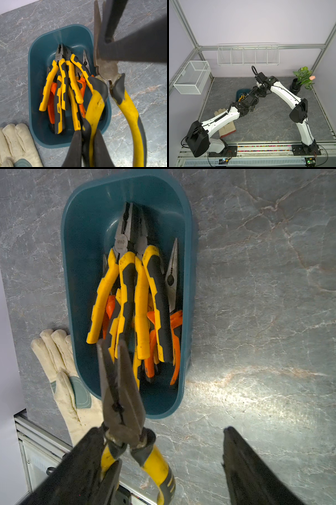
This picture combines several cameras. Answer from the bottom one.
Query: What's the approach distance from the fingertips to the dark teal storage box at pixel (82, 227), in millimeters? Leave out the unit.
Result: 205
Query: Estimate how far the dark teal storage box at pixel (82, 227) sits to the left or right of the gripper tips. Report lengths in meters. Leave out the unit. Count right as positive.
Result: -0.100
